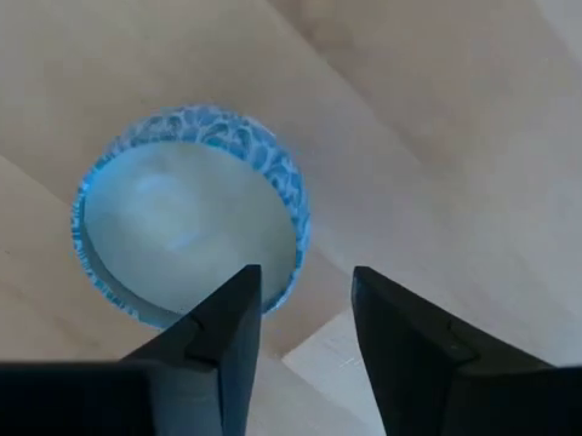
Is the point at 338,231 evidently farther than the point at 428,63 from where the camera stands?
Yes

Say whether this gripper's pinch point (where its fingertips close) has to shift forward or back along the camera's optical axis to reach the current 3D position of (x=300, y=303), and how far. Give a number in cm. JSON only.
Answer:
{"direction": "forward", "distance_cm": 4.0}

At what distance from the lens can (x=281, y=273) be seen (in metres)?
0.111

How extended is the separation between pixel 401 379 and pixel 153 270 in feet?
0.242

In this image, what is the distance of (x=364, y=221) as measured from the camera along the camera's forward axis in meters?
0.135

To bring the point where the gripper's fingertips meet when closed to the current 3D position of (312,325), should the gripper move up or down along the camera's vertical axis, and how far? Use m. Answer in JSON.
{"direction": "down", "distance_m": 0.024}

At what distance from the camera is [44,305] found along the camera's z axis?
0.153 m

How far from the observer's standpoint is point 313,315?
152 mm

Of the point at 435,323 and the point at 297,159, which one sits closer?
the point at 435,323

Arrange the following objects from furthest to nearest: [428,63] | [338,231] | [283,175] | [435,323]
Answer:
[338,231] → [428,63] → [283,175] → [435,323]

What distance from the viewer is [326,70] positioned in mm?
115

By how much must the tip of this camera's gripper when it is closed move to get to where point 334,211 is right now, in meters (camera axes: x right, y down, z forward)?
(0.008, -0.020, 0.024)

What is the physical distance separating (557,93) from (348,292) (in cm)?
9.1

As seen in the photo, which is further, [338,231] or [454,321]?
[338,231]

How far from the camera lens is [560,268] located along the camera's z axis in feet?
0.465

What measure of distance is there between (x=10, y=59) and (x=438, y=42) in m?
0.126

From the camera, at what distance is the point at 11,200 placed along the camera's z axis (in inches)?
5.26

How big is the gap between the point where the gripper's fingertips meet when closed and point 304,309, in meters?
0.045

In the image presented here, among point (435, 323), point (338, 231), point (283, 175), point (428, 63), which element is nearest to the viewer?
point (435, 323)

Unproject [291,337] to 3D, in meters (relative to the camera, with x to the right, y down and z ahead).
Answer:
(0.000, 0.047, 0.157)

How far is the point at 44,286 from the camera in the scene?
0.488ft

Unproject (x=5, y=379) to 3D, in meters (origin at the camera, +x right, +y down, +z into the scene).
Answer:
(-0.025, 0.014, 0.033)

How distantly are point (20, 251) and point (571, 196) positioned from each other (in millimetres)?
194

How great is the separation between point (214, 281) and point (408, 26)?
92 mm

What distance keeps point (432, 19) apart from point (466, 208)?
0.060 meters

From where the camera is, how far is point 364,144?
12.4 centimetres

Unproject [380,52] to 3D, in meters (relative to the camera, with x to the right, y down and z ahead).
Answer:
(0.025, -0.047, 0.113)
